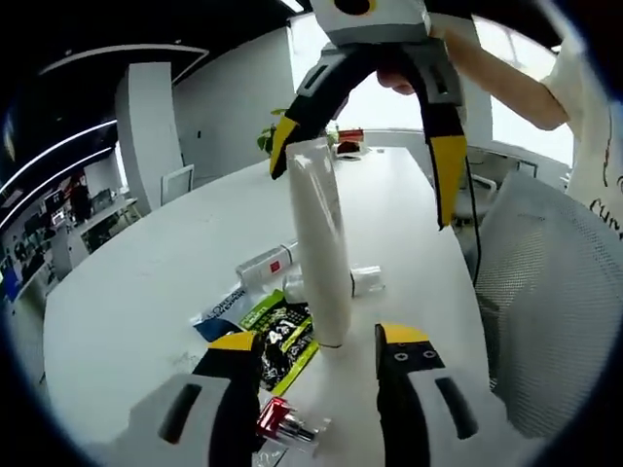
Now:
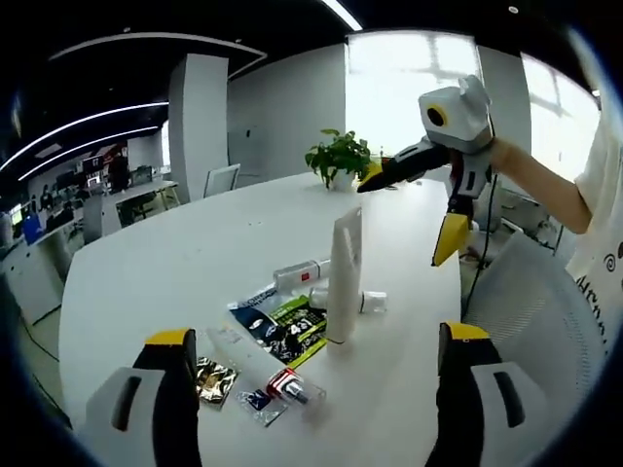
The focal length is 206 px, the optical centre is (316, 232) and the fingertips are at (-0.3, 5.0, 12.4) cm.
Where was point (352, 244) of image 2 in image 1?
[326, 198]
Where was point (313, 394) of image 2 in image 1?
[319, 425]
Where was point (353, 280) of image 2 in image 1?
[337, 251]
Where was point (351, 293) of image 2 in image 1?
[337, 269]
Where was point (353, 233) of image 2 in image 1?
[324, 182]
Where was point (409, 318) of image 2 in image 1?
[416, 292]
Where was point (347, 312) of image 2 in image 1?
[336, 300]
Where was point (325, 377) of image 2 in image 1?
[329, 394]
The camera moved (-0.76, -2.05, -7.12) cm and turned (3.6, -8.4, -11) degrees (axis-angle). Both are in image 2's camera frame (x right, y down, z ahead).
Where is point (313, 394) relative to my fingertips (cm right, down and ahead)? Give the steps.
Same point in image 1: (319, 425)
Lens distortion: too large to triangulate
Depth ~ 15.9 cm
Right of the camera ~ -0.2 cm
Down from the camera ~ 16.1 cm
From the fingertips = (right, down, depth) - fingertips = (-0.2, 16.1, 15.9) - (-0.3, 5.0, 12.4) = (0.1, 11.1, 3.5) cm
Between the fingers? no
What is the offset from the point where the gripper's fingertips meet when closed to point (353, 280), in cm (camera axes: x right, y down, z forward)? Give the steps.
Same point in image 1: (337, 251)
Lens distortion: too large to triangulate
Depth ~ 19.0 cm
Right of the camera ~ 3.6 cm
Down from the camera ~ 4.5 cm
From the fingertips = (right, down, depth) - fingertips = (3.6, 4.5, 19.0) - (-0.3, 5.0, 12.4) = (3.9, -0.5, 6.6) cm
Between the fingers? no
